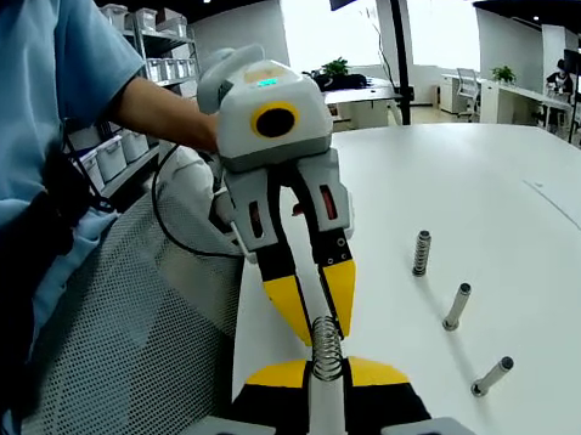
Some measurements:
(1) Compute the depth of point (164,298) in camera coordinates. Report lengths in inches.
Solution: 9.7 inches.
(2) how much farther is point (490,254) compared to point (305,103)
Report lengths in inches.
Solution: 4.6 inches.
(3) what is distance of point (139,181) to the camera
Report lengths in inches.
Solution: 70.5 inches.
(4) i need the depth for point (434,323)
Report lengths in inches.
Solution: 8.2 inches.
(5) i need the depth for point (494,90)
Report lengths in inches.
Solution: 93.5 inches.
